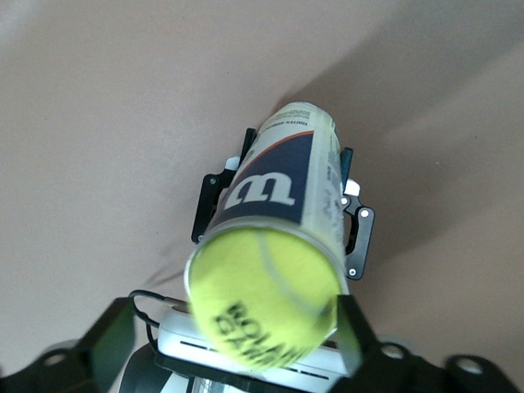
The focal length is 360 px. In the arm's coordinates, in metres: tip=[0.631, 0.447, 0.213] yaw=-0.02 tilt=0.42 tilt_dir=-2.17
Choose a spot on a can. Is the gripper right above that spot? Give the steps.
Can: pixel (285, 189)
Where the gripper would land: (235, 302)
Offset right in the image ≈ 0.016 m
Offset up in the image ≈ 0.044 m
Image right, in the arm's axes = (cos(yaw), sin(yaw)) = (cos(-0.02), sin(-0.02)) = (1.000, -0.020)
Image up, in the arm's axes = (-sin(yaw), cos(yaw)) = (0.020, 1.000)
Move = offset right × image right + offset up × image up = 0.016 × (1.000, -0.020) + 0.044 × (0.020, 1.000) = (0.017, 0.044) m
Goal = tip + move = (0.631, 0.447) + (0.017, 0.044) = (0.648, 0.491) m
Distance to move = √(0.017² + 0.044²) = 0.047 m
Lined up (within 0.02 m)? 0.047 ≥ 0.02, so no
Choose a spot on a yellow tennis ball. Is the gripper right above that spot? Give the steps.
Yellow tennis ball: pixel (264, 289)
Where the gripper would land: (235, 302)
Offset right in the image ≈ 0.016 m
Offset up in the image ≈ 0.022 m
Image right, in the arm's axes = (cos(yaw), sin(yaw)) = (cos(-0.02), sin(-0.02)) = (1.000, -0.020)
Image up, in the arm's axes = (-sin(yaw), cos(yaw)) = (0.020, 1.000)
Move = offset right × image right + offset up × image up = 0.016 × (1.000, -0.020) + 0.022 × (0.020, 1.000) = (0.016, 0.022) m
Goal = tip + move = (0.631, 0.447) + (0.016, 0.022) = (0.647, 0.469) m
Distance to move = √(0.016² + 0.022²) = 0.027 m
Lined up (within 0.02 m)? 0.027 ≥ 0.02, so no
